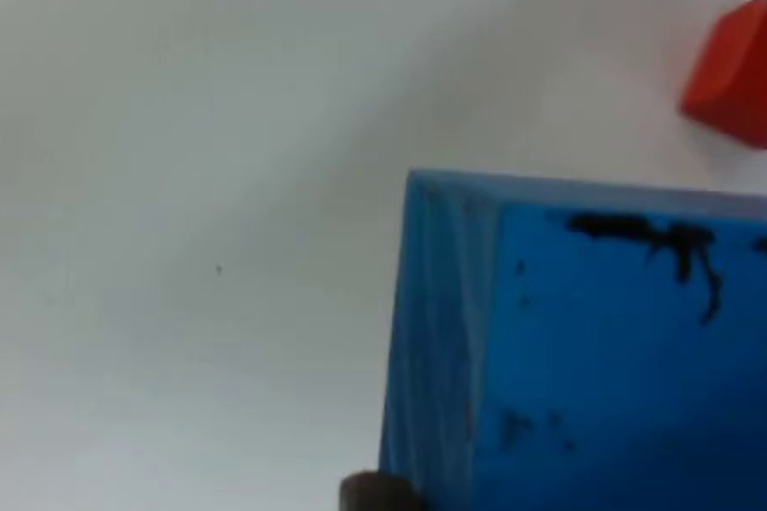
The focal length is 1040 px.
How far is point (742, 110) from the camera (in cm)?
29.2
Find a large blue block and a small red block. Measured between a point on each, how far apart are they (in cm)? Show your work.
Large blue block: pixel (590, 391), depth ≈ 9.5 cm
Small red block: pixel (740, 86), depth ≈ 28.8 cm
Gap in the image plane ≈ 12.0 cm
Depth gap = 28.8 - 9.5 = 19.3 cm
Straight-line distance = √(gap in the image plane² + depth gap²) = √(12.0² + 19.3²) = 22.7 cm
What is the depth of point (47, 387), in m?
0.305
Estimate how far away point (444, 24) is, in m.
0.316
